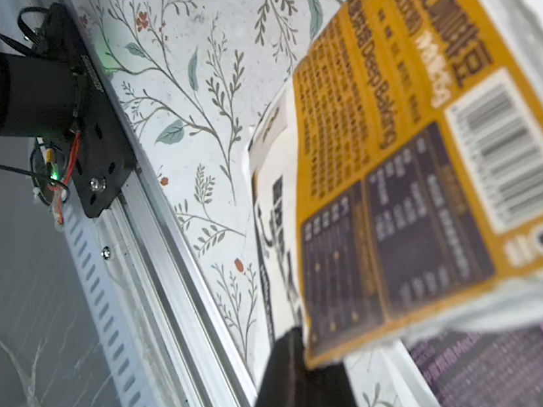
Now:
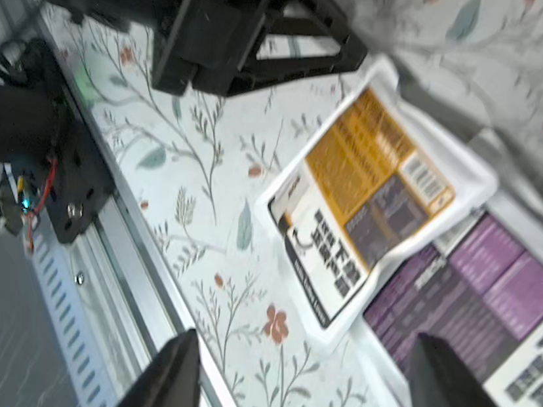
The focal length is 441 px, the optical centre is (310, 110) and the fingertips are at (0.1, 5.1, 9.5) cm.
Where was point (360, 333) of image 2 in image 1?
[389, 342]
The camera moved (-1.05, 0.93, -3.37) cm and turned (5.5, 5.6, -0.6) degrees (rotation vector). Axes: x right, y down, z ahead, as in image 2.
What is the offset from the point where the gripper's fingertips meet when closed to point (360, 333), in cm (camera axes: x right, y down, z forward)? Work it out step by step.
Match in image 1: (389, 342)
Lens distortion: small
Without the rotation = (389, 342) rotated by (-5.5, -5.6, 0.6) degrees = (346, 396)
Disparity in y = 396 - 333 = 63 px
Pixels from centre = 396 - 110 = 286 px
Depth = (focal length · move down - pixels from centre · move ahead) / disparity = (441 · 0.93 - 286 · (-3.37)) / 63 = (410.13 - (-963.82)) / 63 = 1373.95 / 63 = 21.8 cm
Right of the camera ≈ 2.5 cm
Down from the camera ≈ 10.3 cm
From the fingertips = (right, down, depth) - fingertips = (2.5, 10.3, 21.8) - (0.1, 5.1, 9.5) = (2.4, 5.2, 12.3) cm
Would the fingertips close on that exact spot? no
